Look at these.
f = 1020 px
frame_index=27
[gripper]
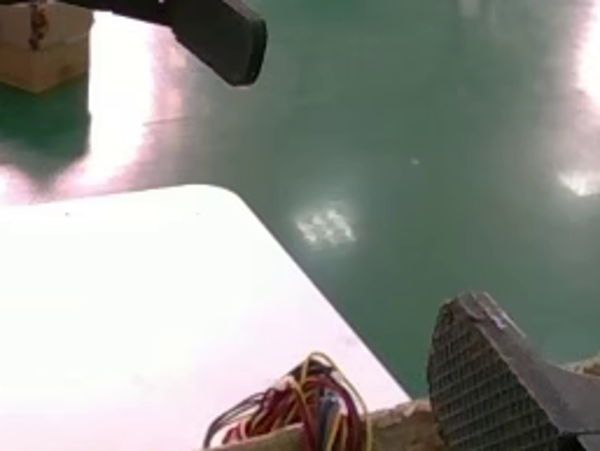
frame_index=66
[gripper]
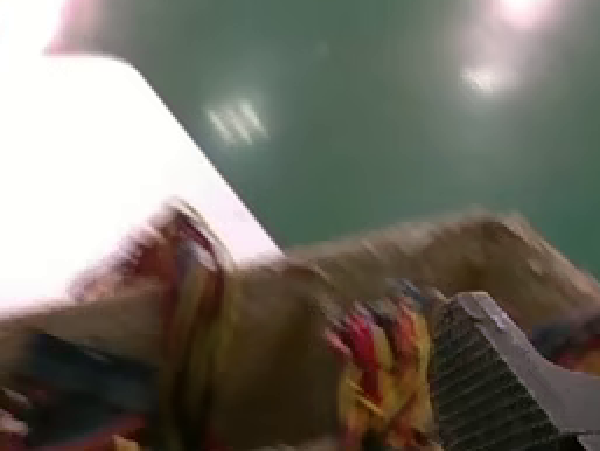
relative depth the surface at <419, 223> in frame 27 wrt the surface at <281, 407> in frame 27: 1.91 meters
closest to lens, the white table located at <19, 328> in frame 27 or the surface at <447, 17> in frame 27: the white table located at <19, 328> in frame 27
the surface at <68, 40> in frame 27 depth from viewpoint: 2.90 meters
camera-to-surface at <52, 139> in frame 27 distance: 2.61 meters
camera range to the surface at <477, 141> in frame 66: 2.30 meters
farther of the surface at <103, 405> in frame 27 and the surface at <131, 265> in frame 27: the surface at <131, 265> in frame 27
